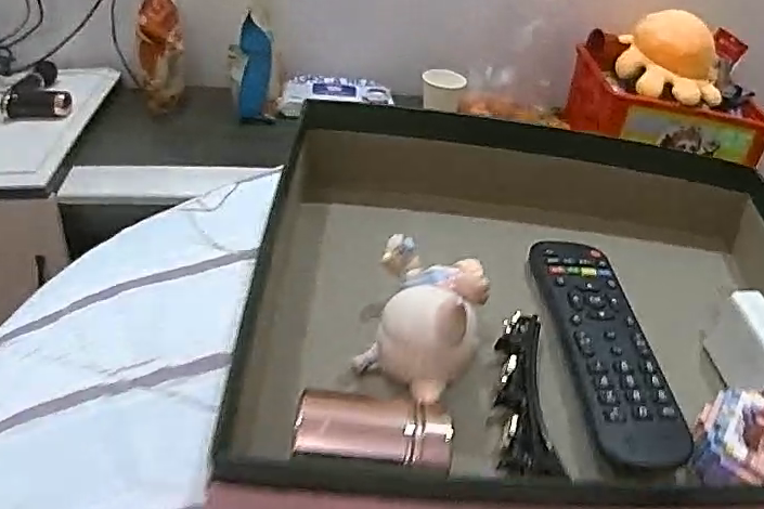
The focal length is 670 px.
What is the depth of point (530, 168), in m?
0.37
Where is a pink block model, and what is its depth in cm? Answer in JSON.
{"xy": [752, 435], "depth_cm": 25.8}
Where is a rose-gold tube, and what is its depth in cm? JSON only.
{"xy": [373, 435], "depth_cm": 21.6}
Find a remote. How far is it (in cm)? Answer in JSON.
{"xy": [606, 354], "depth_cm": 28.9}
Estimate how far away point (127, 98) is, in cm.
110.0
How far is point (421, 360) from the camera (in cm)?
25.0
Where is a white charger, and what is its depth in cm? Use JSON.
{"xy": [758, 333], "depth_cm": 27.9}
